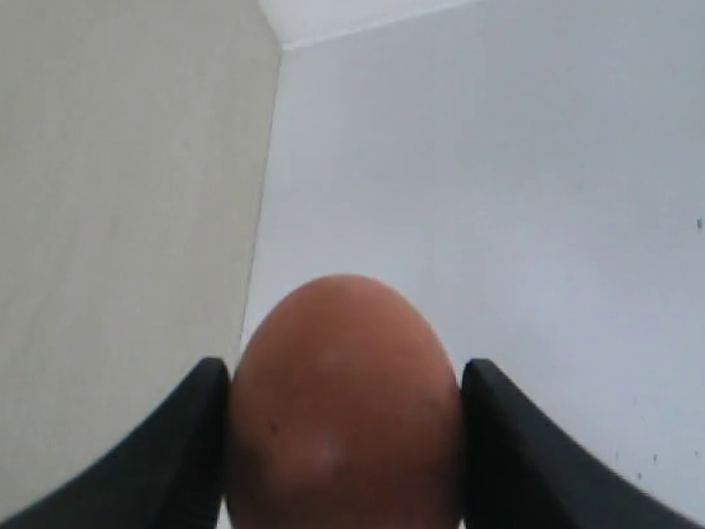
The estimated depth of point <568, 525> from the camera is 2.8 in.
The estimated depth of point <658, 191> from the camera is 20.5 in.
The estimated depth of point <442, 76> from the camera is 26.4 in.
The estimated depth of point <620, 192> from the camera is 21.0 in.
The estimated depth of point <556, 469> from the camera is 3.3 in.
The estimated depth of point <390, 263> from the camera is 23.2 in.
